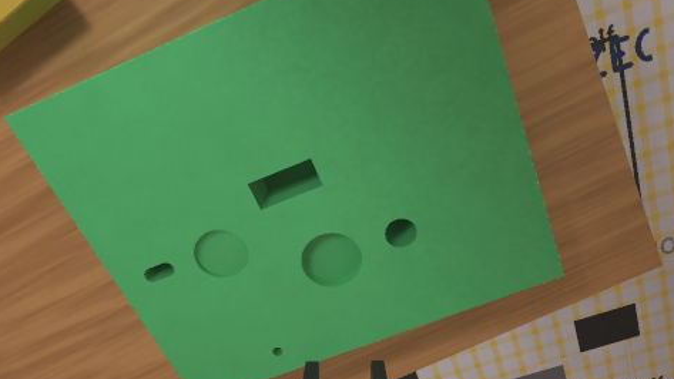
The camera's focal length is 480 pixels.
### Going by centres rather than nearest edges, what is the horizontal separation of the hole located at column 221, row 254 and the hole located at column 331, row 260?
2.1 inches

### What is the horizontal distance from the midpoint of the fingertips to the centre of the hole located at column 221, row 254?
2.3 inches

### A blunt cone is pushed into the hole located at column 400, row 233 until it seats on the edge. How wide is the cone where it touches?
0.6 inches

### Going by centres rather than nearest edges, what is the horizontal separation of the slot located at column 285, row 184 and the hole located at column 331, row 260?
1.8 inches

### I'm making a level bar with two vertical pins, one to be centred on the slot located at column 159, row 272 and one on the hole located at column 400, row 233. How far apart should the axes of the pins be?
4.7 inches

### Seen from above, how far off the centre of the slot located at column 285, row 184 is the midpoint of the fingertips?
1.4 inches

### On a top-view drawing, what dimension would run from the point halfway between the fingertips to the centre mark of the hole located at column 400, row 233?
1.2 inches

